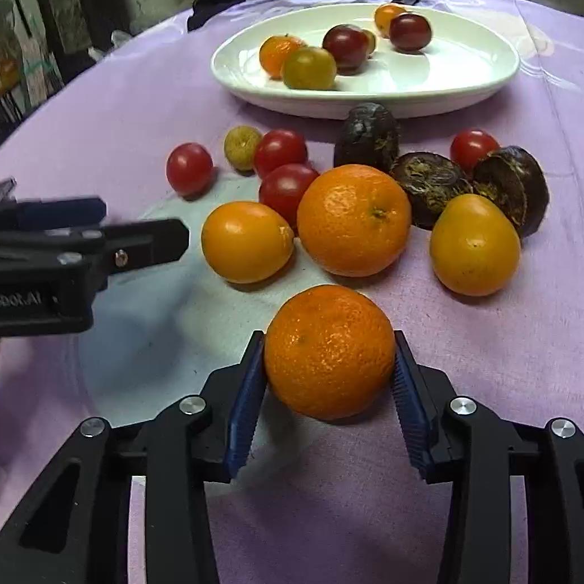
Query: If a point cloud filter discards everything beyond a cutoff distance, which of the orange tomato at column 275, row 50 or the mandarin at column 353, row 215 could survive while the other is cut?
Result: The mandarin
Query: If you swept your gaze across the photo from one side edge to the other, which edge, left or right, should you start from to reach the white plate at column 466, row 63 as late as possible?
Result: Left
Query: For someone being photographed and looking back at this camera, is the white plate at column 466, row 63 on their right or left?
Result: Left
